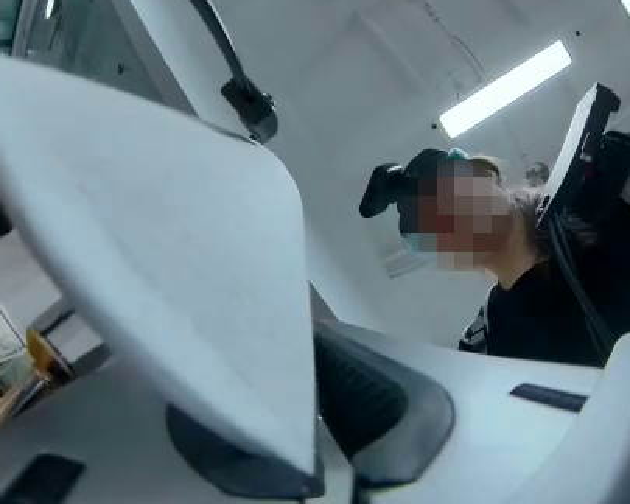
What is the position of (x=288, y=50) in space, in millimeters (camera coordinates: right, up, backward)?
(-296, 2253, -2027)

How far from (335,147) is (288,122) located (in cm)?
62.8

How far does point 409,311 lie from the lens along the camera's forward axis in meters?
2.696

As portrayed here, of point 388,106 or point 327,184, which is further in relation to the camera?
point 327,184

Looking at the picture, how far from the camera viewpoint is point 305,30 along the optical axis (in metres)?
1.872

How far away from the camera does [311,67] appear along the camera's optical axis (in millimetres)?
2066

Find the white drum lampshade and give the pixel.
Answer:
(156, 257)

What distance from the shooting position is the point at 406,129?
206.5 cm

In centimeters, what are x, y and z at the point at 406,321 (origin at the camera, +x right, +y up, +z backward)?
(105.6, -82.7, -266.1)

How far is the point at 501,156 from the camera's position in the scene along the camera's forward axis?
1.748 meters

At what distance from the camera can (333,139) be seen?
234.3 centimetres

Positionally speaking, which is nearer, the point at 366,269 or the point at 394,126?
the point at 394,126

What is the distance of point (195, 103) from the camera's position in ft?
4.180

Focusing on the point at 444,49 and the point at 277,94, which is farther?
the point at 277,94

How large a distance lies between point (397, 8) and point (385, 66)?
25.63 inches

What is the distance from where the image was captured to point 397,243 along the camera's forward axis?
2.441 m

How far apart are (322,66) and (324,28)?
0.442m

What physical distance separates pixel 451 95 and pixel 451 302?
7.134 ft
